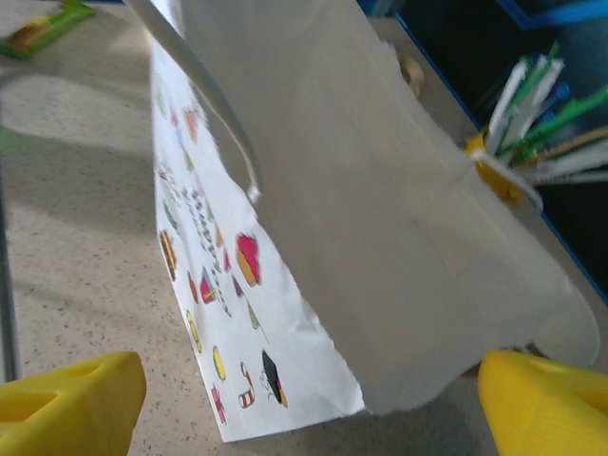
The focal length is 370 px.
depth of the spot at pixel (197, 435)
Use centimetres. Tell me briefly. Close to 31.2 centimetres.
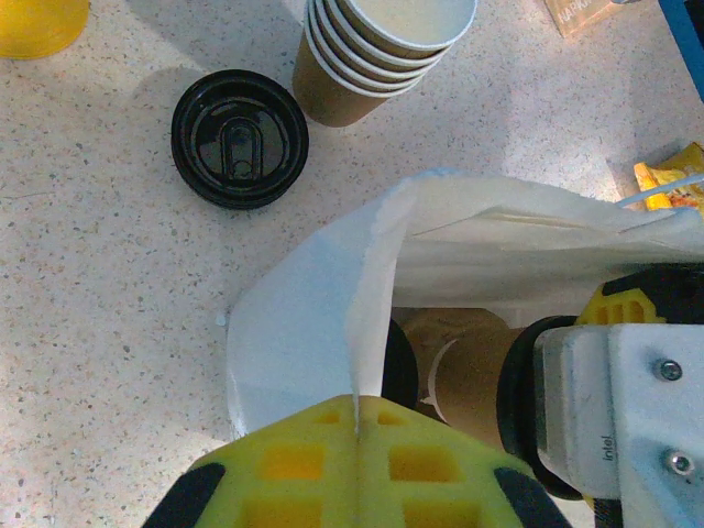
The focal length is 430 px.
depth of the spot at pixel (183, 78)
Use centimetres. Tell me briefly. Close to 31.9 centimetres.
